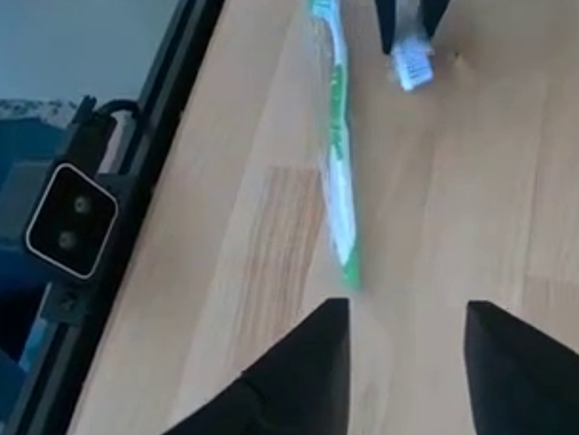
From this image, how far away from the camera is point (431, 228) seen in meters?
0.271

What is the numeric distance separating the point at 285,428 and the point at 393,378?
0.195 metres

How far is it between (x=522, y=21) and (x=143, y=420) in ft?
0.863

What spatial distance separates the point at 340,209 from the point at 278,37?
0.124m

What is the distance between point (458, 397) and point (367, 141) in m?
0.129

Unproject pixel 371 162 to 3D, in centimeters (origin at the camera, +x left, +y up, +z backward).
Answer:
(-4.0, 2.6, -29.5)

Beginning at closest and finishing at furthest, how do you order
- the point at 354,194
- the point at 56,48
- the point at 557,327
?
the point at 557,327 < the point at 354,194 < the point at 56,48

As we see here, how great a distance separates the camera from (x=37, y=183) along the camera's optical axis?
0.276 m

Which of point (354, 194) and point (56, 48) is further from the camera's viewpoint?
point (56, 48)

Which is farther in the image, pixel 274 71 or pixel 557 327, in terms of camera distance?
pixel 274 71

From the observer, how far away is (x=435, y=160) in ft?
0.934

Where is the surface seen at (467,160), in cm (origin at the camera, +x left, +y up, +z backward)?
(-8.3, 2.6, -27.9)

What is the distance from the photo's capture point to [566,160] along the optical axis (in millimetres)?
264

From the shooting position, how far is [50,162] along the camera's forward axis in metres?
0.281

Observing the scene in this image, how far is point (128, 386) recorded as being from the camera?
11.27 inches

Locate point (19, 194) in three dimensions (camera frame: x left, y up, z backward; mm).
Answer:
(114, 10, -277)

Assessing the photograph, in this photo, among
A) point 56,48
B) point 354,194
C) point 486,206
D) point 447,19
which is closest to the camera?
point 486,206

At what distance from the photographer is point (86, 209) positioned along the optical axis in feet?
0.968

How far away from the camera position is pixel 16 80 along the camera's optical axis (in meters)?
1.716

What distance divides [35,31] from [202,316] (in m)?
1.724

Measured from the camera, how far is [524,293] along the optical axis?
0.245 m

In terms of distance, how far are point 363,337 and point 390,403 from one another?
30 millimetres

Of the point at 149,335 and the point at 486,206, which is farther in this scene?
the point at 149,335
